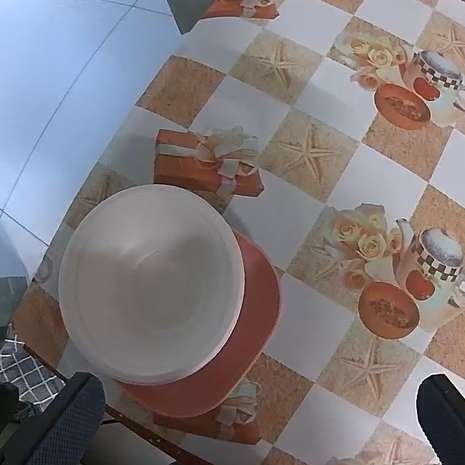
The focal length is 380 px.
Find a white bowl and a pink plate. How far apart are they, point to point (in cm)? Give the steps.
White bowl: pixel (151, 281), depth ~ 25.4 cm
Pink plate: pixel (196, 395), depth ~ 24.4 cm
Gap in the image plane ~ 8.3 cm
Depth gap = 25.4 - 24.4 = 1.0 cm
Total distance = sqrt(gap in the image plane**2 + depth gap**2) = sqrt(8.3**2 + 1.0**2) = 8.4 cm
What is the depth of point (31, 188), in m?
0.952
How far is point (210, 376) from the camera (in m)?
0.242
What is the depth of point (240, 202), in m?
0.289
